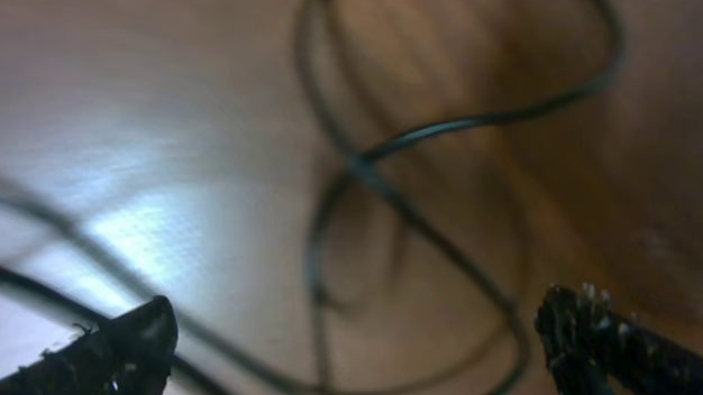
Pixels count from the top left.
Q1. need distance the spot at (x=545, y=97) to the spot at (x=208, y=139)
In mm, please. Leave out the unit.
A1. 166

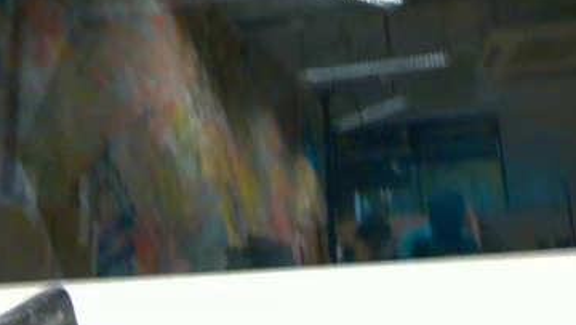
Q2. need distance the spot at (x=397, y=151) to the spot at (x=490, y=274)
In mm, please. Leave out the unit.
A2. 1620

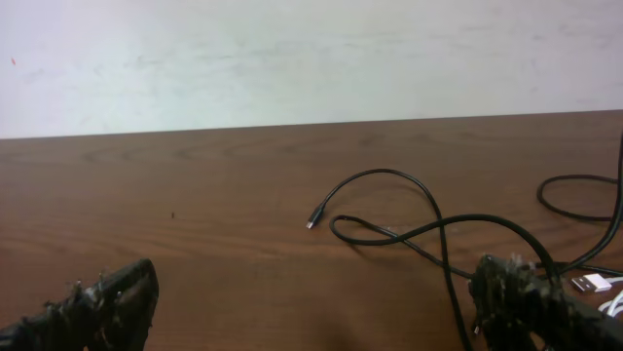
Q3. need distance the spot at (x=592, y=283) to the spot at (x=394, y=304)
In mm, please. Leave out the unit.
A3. 164

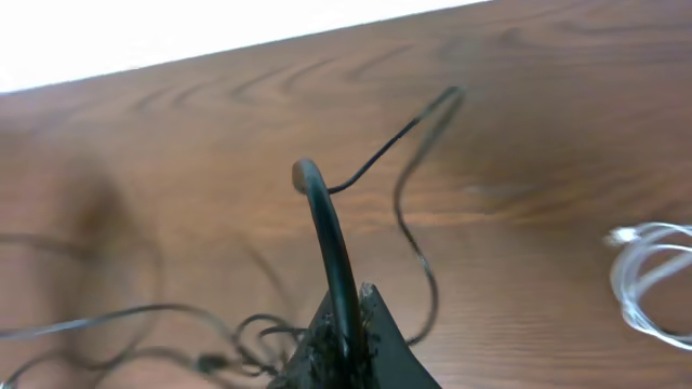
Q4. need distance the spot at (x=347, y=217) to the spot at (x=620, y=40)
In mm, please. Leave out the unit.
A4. 432

